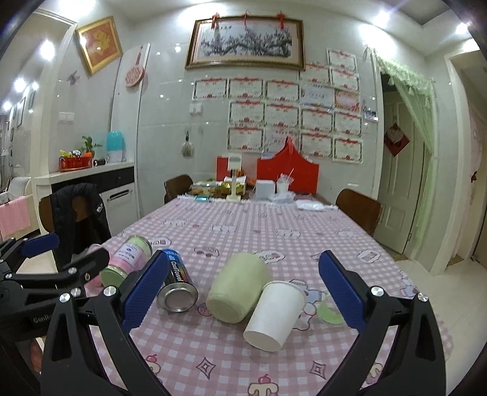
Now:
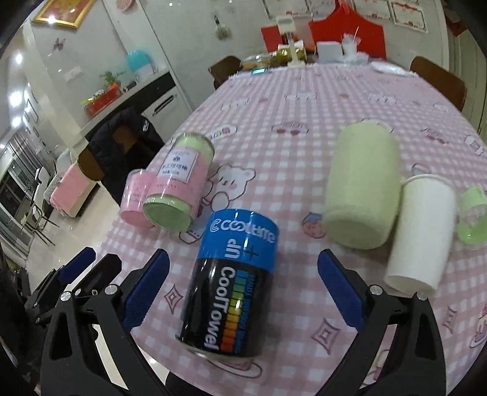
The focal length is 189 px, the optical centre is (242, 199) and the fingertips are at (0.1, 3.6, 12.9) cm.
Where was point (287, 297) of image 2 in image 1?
[182, 343]
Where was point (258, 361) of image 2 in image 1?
[159, 376]
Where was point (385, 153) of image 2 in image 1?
[251, 270]
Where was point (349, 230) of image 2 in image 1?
[219, 308]
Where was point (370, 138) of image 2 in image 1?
[246, 261]
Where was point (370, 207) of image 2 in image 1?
[232, 295]
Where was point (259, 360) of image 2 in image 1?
[160, 376]
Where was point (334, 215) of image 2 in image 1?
[210, 297]
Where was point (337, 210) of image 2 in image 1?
[212, 295]
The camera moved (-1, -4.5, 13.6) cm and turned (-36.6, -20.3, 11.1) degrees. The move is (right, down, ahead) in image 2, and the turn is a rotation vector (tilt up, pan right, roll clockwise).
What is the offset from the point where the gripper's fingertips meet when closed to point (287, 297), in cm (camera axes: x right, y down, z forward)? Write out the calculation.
In image 1: (182, 343)
Lens distortion: too large to triangulate
Depth by eye ≈ 15.1 cm
Right of the camera ≈ 4.1 cm
Down from the camera ≈ 8.9 cm
Offset = (right, down, depth) - fingertips = (4.1, 8.9, 15.1) - (0.1, 3.6, 12.9) = (4.0, 5.3, 2.2) cm
Between the fingers? no
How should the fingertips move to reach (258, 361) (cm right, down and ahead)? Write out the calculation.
In image 1: (159, 376)
Lens distortion: too large to triangulate
Depth by eye ≈ 11.8 cm
Right of the camera ≈ 1.4 cm
Down from the camera ≈ 14.0 cm
Offset = (right, down, depth) - fingertips = (1.4, 14.0, 11.8) - (0.1, 3.6, 12.9) = (1.3, 10.4, -1.1) cm
Between the fingers? no
